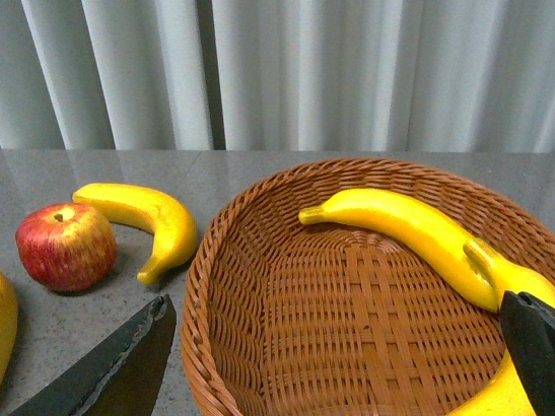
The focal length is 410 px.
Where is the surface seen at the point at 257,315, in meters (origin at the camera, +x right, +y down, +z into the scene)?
(-0.014, 0.077, 0.292)

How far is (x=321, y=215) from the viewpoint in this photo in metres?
0.377

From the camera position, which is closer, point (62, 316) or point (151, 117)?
point (62, 316)

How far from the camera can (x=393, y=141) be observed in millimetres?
636

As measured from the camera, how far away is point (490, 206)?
334 mm

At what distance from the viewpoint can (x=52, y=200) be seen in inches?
19.49

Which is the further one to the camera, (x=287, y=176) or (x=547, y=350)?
(x=287, y=176)

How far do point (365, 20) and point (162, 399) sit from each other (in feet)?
1.733

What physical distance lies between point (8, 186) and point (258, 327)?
1.430 ft

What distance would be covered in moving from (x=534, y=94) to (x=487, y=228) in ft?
1.252

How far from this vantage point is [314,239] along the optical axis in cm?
37.8

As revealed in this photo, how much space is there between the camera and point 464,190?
355 mm

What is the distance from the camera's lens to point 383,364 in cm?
25.6

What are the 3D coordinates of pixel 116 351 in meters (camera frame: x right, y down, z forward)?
(-0.031, 0.027, 0.078)

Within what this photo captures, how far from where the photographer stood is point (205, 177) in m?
0.544

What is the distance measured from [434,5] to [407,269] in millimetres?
408

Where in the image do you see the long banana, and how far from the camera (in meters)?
[404, 228], 0.345 meters

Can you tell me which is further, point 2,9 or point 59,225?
point 2,9
